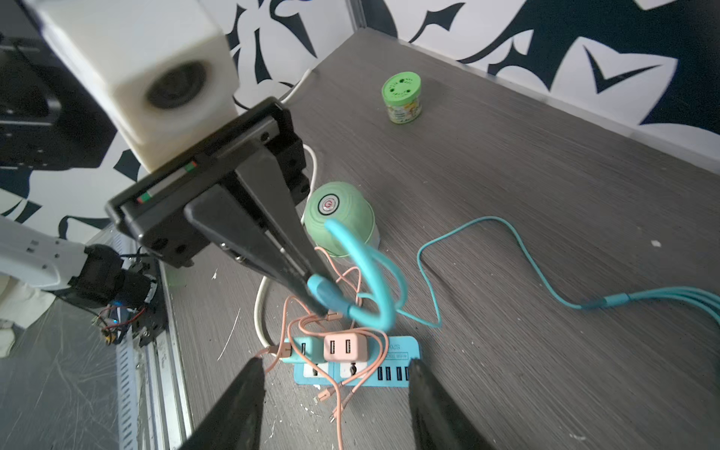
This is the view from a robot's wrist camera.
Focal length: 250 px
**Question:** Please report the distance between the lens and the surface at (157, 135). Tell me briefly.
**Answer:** Maybe 8.3 centimetres.

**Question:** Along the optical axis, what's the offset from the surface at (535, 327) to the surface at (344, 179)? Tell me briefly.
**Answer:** By about 19.1 centimetres.

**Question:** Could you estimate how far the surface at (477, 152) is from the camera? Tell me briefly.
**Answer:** I'd say 39.9 centimetres.

